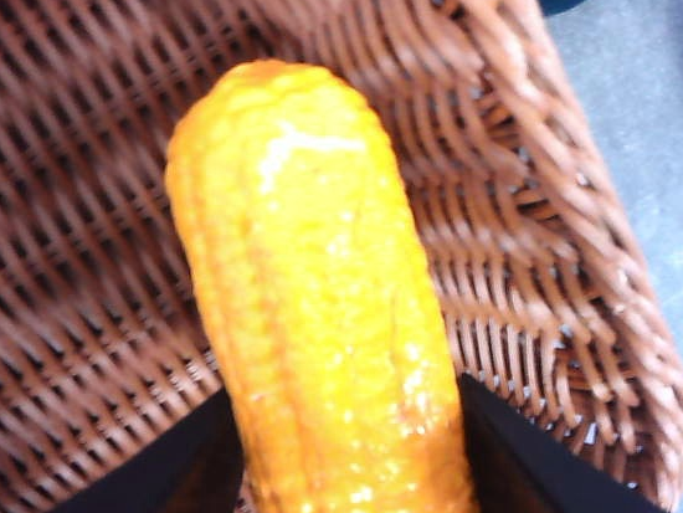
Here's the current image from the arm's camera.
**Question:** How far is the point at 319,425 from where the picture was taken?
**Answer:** The depth is 0.095 meters.

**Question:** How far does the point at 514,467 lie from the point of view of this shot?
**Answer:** It's 0.086 meters away.

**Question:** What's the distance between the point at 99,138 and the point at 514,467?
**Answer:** Approximately 0.113 meters.

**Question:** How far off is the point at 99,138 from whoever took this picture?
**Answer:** Maybe 0.134 meters.

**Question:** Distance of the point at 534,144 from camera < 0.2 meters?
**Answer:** Yep

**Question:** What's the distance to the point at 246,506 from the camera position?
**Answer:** Around 0.158 meters.

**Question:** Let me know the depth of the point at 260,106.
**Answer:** Its depth is about 0.098 meters.

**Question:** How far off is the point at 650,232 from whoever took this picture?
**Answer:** I'd estimate 0.190 meters.

